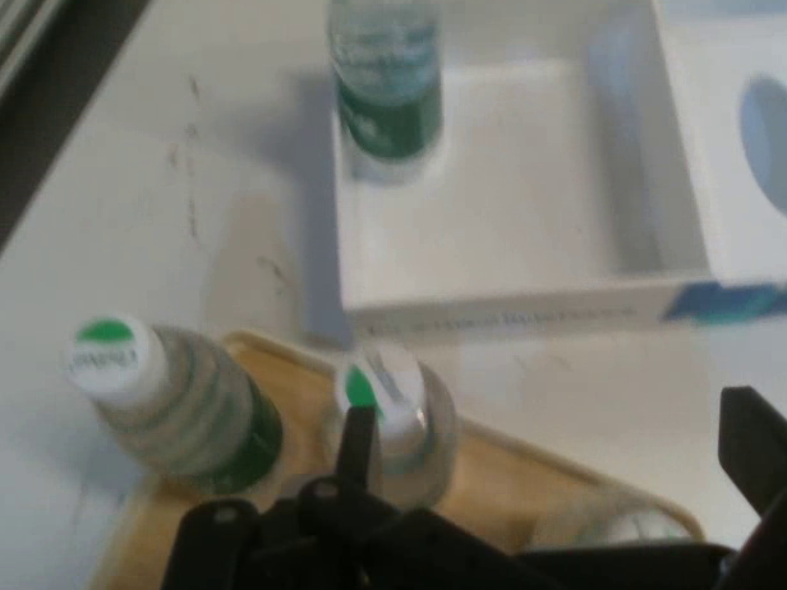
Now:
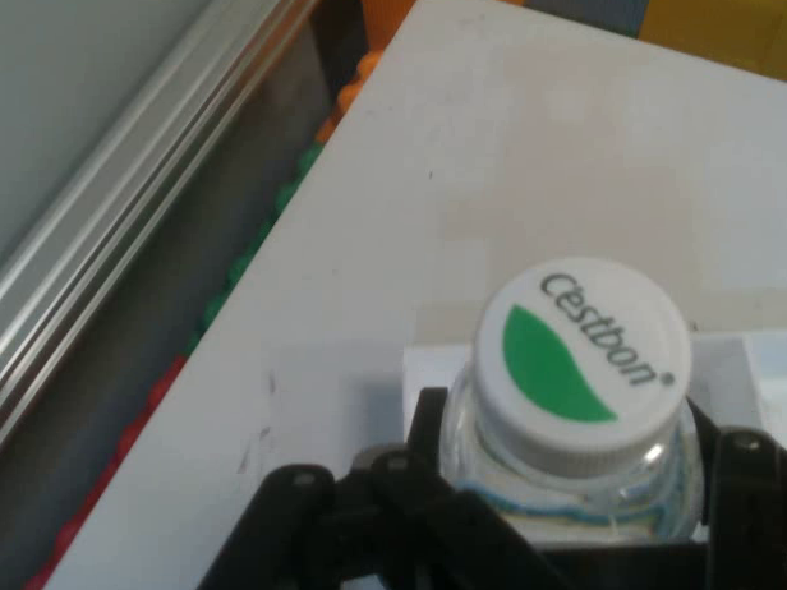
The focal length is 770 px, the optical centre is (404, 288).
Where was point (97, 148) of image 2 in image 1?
out of view
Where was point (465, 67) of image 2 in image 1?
out of view
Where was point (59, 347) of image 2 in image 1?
out of view
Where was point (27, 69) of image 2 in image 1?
out of view
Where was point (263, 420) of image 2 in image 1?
[189, 125]
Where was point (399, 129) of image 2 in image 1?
out of view
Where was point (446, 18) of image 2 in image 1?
out of view
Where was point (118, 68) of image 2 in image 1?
out of view
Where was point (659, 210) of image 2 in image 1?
out of view
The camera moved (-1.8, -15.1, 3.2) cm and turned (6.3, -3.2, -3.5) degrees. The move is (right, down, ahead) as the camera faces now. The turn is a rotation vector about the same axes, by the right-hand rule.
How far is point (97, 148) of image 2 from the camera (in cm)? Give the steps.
Match in image 1: out of view, so can't triangulate
Depth by eye ≈ 65.8 cm
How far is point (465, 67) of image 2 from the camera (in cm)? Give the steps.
Match in image 1: out of view, so can't triangulate
Depth by eye ≈ 65.7 cm
